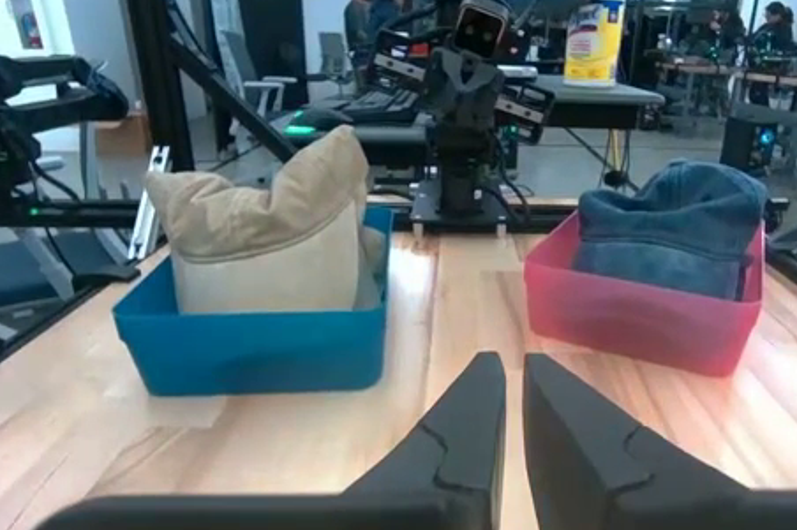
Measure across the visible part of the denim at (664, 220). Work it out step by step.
Real span ≈ 15.9 cm
Opposite edges: (579, 204), (753, 238)
Span in the image = √((753 - 579)² + (238 - 204)²) = 177 px
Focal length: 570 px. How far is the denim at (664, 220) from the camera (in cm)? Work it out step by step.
Depth = focal length · real span / span in the image = 570 · 15.9 / 177 = 51.2 cm
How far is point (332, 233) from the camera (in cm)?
45.2
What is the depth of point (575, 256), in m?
0.55
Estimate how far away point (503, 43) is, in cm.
56.5
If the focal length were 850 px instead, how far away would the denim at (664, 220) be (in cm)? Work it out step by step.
Depth = focal length · real span / span in the image = 850 · 15.9 / 177 = 76.4 cm
